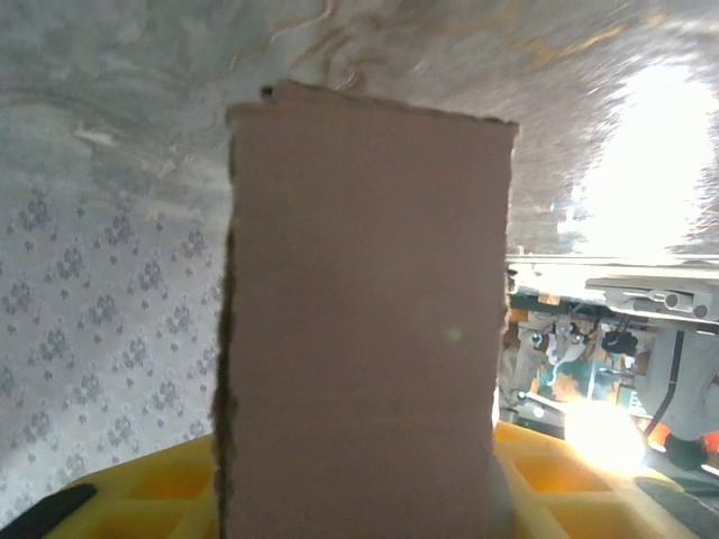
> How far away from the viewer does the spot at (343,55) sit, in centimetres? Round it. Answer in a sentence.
It's roughly 9cm from the lens.
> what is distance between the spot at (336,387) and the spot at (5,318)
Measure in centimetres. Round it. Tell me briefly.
Roughly 81cm.
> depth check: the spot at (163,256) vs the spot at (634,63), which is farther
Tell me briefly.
Probably the spot at (163,256).
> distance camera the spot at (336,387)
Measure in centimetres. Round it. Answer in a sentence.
The depth is 6cm.
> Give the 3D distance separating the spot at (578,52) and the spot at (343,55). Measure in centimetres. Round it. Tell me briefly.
Straight line: 4cm.
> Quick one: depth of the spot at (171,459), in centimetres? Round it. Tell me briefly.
7cm.
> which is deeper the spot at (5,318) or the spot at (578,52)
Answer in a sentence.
That's the spot at (5,318).
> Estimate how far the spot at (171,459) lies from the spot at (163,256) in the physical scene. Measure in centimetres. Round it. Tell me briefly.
72cm or so.
